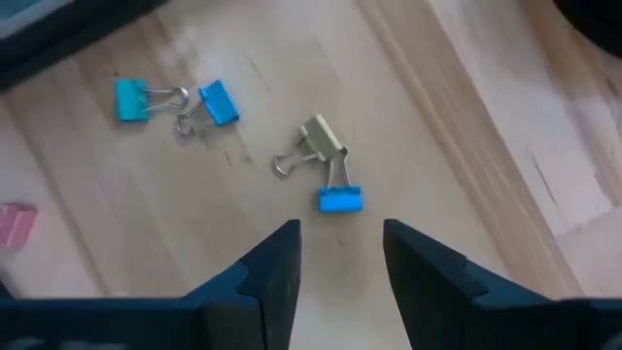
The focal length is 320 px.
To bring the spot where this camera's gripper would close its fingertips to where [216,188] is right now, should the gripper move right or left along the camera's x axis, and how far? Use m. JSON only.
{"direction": "left", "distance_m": 0.049}

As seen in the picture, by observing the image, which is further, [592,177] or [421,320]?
[592,177]

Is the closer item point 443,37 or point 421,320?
point 421,320

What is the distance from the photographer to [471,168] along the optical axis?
0.399ft

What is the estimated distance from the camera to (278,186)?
0.405 ft

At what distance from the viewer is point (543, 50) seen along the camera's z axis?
4.76 inches

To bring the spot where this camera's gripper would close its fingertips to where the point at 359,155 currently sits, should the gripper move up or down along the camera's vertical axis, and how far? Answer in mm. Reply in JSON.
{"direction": "up", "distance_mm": 28}

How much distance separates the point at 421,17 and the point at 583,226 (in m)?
0.103

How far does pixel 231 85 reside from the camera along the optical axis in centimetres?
12.4

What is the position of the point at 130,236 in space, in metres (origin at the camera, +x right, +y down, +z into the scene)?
(-0.073, 0.023, 0.125)

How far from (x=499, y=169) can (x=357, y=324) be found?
0.268 ft

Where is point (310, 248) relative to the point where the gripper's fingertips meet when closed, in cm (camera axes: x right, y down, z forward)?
(-1.1, 0.8, 1.4)

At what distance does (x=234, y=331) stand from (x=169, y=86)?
4.31 inches

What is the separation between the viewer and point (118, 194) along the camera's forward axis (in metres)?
0.125

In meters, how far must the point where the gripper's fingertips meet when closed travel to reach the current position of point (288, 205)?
0.026

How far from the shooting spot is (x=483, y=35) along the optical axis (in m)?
0.122

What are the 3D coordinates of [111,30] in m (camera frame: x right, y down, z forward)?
(-0.080, -0.059, 0.124)

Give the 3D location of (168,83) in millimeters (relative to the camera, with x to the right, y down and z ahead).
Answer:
(-58, -38, 124)

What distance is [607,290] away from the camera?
0.394 ft

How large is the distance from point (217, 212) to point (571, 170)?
0.457 ft

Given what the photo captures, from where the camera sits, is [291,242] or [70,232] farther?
[70,232]

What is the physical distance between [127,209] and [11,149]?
0.175ft

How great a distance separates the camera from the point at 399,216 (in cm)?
12.2

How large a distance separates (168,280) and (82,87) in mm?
85

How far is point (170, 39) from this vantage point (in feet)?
0.408
